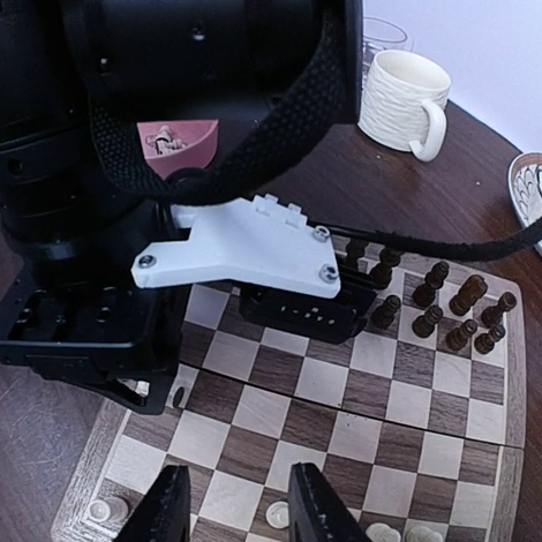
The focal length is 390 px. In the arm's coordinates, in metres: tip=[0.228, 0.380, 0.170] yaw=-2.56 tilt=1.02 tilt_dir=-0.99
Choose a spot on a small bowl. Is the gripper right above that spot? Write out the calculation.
Small bowl: pixel (198, 147)
Spot straight below the gripper: (243, 499)
Gap right in the picture ≈ -0.034 m
Gap up in the picture ≈ 0.294 m
Picture right, in the arm's axes = (cos(yaw), sin(yaw)) = (cos(-2.56), sin(-2.56)) = (-0.836, -0.549)
Picture up, in the arm's axes = (-sin(yaw), cos(yaw)) = (0.549, -0.836)
Move = gap right × picture right + gap up × picture up = -0.034 × (-0.836, -0.549) + 0.294 × (0.549, -0.836) = (0.190, -0.227) m
Goal = tip + move = (0.228, 0.380) + (0.190, -0.227) = (0.418, 0.153) m
Distance to move = √(0.190² + (-0.227)²) = 0.296 m
Lined up (within 0.02 m)? 0.296 ≥ 0.02, so no
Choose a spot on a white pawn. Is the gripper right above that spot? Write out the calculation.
White pawn: pixel (381, 533)
Spot straight below the gripper: (243, 499)
Gap right in the picture ≈ 0.079 m
Gap up in the picture ≈ -0.028 m
Picture right, in the arm's axes = (cos(yaw), sin(yaw)) = (cos(-2.56), sin(-2.56)) = (-0.836, -0.549)
Picture up, in the arm's axes = (-sin(yaw), cos(yaw)) = (0.549, -0.836)
Move = gap right × picture right + gap up × picture up = 0.079 × (-0.836, -0.549) + (-0.028) × (0.549, -0.836) = (-0.081, -0.020) m
Goal = tip + move = (0.228, 0.380) + (-0.081, -0.020) = (0.147, 0.360) m
Distance to move = √((-0.081)² + (-0.020)²) = 0.083 m
Lined up (within 0.02 m)? 0.083 ≥ 0.02, so no
